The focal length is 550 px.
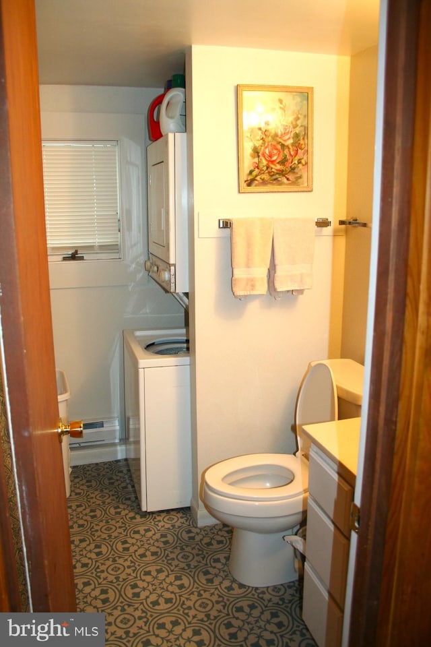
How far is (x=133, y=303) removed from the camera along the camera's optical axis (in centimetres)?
347

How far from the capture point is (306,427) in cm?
194

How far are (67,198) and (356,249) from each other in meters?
1.74

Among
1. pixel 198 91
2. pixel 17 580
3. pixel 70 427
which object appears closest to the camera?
pixel 17 580

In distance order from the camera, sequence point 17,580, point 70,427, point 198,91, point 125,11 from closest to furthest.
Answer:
point 17,580, point 70,427, point 125,11, point 198,91

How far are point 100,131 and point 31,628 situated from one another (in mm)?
2823

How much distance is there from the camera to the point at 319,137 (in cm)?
263

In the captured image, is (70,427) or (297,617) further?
(297,617)

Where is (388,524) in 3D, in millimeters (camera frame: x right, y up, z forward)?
(318, -369, 1004)

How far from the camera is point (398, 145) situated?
0.89 m

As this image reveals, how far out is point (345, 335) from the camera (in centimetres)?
285

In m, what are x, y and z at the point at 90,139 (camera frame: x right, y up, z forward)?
(-0.74, 1.09, 3.25)

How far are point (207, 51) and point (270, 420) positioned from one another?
1.79 meters

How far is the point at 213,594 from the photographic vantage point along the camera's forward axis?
228 centimetres

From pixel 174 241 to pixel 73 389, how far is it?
1350mm

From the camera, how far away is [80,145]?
325 centimetres

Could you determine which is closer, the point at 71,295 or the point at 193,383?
the point at 193,383

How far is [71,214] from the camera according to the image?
131 inches

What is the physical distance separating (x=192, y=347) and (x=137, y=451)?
668 mm

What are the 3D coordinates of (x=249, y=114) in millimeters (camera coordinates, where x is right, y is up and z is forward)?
(156, 957, 2498)

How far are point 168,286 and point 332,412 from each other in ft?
3.29

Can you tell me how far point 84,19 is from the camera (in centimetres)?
211
